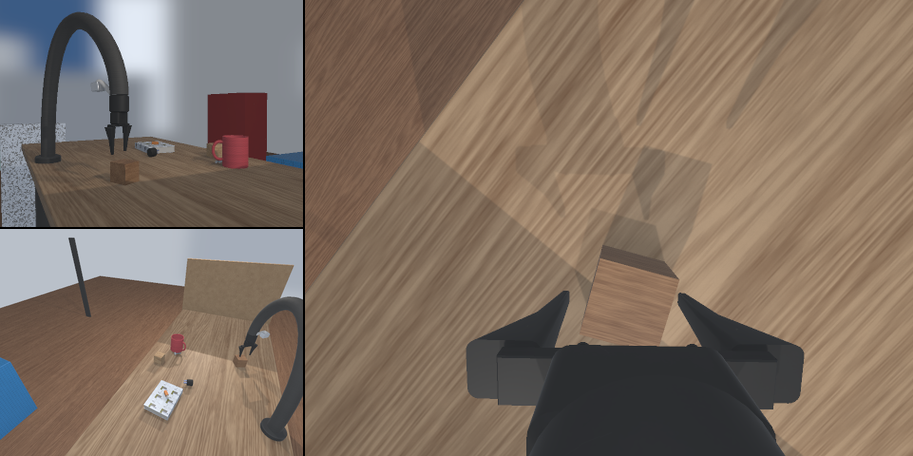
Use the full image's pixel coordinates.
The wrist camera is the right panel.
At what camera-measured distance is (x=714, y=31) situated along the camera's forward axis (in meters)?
0.221

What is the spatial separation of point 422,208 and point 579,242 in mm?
134

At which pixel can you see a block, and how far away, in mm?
(629, 300), 188 mm

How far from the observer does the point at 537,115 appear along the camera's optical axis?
0.749 feet

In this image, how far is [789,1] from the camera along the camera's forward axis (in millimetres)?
218

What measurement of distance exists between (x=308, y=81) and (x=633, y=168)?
4.787 ft

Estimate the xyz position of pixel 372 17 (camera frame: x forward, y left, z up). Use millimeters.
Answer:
(1015, 842, 747)

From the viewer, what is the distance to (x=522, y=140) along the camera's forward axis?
0.231 meters

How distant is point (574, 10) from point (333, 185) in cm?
132.7

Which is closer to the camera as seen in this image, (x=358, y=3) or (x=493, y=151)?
(x=493, y=151)

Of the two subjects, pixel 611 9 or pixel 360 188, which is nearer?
pixel 611 9

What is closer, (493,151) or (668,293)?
(668,293)

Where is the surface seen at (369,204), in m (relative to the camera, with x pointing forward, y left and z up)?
(1.085, 0.911, 0.088)

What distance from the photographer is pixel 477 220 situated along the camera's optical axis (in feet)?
0.780

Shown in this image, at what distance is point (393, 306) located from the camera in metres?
0.246

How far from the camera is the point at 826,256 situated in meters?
0.238

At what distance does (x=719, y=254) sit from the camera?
0.784 feet

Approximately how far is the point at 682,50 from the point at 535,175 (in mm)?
150
